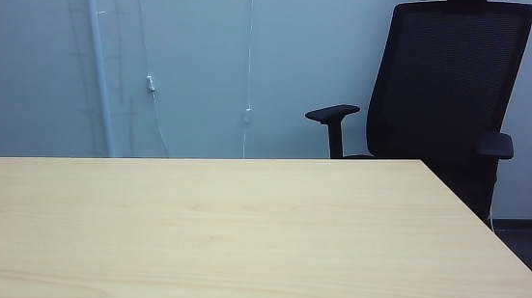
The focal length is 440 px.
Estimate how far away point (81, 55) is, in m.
1.911
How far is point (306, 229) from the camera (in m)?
0.522
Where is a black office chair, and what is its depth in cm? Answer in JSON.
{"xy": [450, 79], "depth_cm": 153.2}
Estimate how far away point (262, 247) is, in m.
0.484
